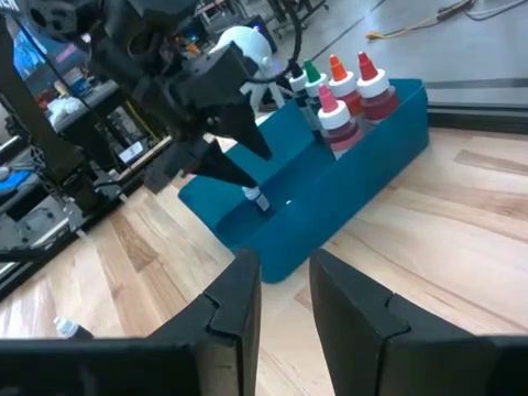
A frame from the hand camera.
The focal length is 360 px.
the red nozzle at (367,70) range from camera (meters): 0.336
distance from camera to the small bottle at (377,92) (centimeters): 33.6
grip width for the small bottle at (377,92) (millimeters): 28
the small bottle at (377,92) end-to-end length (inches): 2.6
